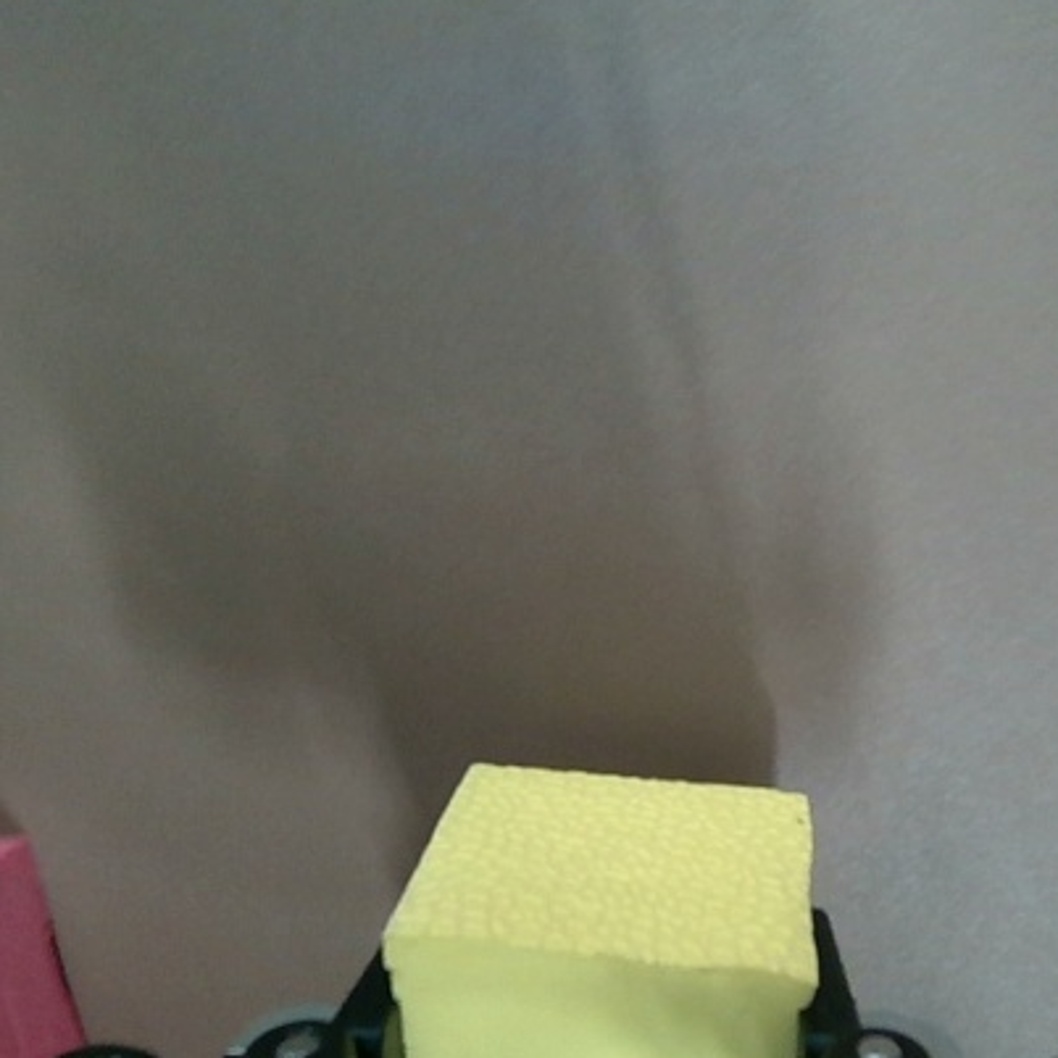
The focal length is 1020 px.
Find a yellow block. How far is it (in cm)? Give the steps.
Pixel: (604, 959)
Edges: (397, 996), (802, 1004)
Span in the image = √((802 - 397)² + (1004 - 996)²) = 405 px
True span ≈ 4.8 cm
Depth = focal length · true span / span in the image = 1020 · 4.8 / 405 = 12.1 cm
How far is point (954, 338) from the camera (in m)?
0.180
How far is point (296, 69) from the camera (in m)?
0.179
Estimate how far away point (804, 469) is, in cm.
18.5
